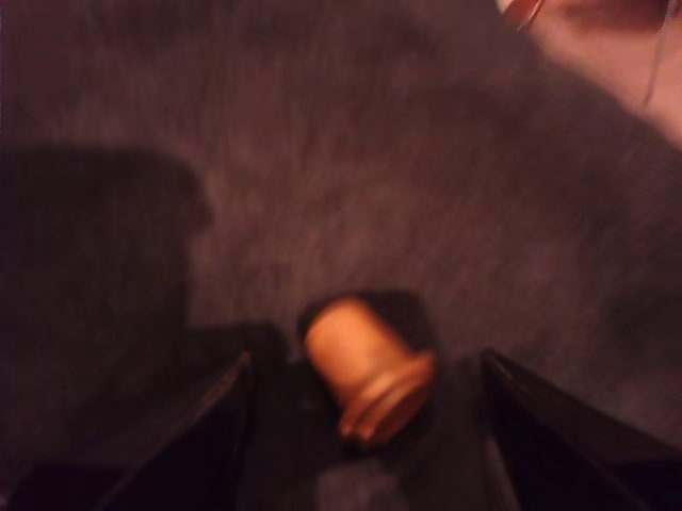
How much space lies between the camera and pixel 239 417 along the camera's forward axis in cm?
11.6

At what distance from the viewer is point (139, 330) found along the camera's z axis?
131 mm

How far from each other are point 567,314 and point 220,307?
0.385 feet

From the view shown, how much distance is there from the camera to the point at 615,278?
0.587ft

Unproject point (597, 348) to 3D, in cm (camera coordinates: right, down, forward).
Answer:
(8.6, 3.0, 16.4)

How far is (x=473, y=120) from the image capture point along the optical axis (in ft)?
0.65

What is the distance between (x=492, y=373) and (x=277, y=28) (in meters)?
0.16

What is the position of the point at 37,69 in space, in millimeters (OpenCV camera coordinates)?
(-101, -63, 159)

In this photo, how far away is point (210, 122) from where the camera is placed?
168 mm

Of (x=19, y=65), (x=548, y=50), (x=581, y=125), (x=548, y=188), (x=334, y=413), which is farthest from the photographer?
(x=548, y=50)

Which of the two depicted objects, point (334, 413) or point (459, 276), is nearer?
point (334, 413)

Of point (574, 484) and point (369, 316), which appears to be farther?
point (369, 316)

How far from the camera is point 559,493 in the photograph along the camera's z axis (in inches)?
3.39

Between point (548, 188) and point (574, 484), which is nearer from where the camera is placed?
point (574, 484)

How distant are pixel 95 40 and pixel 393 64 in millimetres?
112

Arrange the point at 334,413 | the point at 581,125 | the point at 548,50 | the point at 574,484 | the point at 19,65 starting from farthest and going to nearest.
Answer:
the point at 548,50 → the point at 581,125 → the point at 19,65 → the point at 334,413 → the point at 574,484

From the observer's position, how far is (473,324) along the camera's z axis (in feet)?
0.52

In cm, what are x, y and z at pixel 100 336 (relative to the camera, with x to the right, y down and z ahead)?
(-6.5, 2.1, 12.9)

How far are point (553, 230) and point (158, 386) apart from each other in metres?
0.15

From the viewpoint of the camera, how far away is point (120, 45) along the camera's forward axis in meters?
0.17

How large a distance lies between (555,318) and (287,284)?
9.3cm

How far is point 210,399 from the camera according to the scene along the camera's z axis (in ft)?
0.33

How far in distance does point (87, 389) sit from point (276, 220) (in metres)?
0.07
